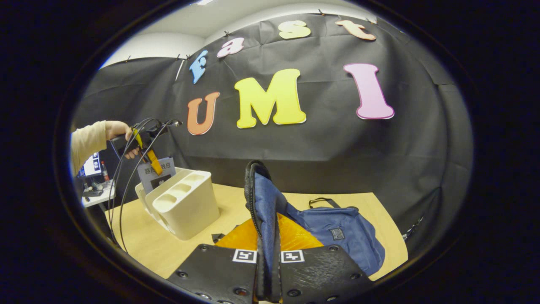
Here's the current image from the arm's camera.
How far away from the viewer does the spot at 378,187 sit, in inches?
19.0 inches.
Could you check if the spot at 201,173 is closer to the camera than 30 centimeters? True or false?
false
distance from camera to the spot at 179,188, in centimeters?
Maybe 38.1 centimeters.
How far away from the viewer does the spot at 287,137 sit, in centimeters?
I'd say 58.4 centimeters.
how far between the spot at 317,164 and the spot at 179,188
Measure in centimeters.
53.7 centimeters
